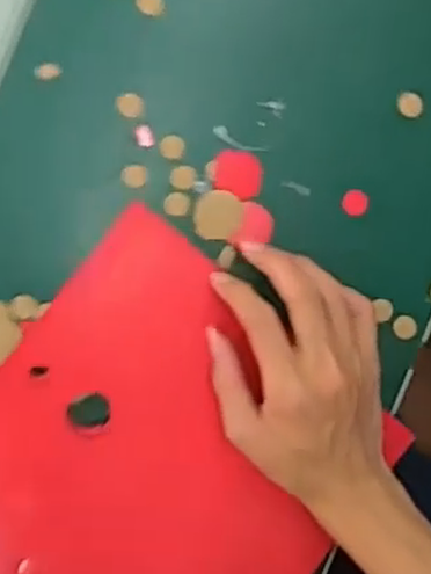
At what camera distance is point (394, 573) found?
0.47 metres

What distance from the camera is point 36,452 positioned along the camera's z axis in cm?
47.9

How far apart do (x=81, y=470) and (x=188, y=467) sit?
0.06 m

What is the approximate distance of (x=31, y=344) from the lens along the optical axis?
0.48 meters

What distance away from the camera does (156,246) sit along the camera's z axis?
49.7cm

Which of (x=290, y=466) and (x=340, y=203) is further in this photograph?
(x=340, y=203)

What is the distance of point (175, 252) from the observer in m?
0.50

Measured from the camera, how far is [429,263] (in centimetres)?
53.8

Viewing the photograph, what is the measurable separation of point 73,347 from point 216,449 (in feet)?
0.34

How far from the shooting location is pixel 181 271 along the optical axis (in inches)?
19.65

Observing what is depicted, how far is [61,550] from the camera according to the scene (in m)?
0.49

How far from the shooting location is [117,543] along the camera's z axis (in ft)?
1.60

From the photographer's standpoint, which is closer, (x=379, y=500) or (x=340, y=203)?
(x=379, y=500)

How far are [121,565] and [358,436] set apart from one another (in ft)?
0.52

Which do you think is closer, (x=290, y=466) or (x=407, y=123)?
(x=290, y=466)

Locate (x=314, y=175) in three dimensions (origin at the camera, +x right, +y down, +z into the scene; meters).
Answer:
(0.060, -0.068, 0.533)

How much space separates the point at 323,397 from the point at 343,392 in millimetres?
11

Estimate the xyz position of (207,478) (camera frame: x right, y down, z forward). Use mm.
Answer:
(-4, 113, 499)

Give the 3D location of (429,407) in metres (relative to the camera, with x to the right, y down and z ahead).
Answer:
(0.267, 0.152, 1.092)

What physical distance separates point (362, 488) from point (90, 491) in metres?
0.15

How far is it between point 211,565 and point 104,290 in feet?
0.57
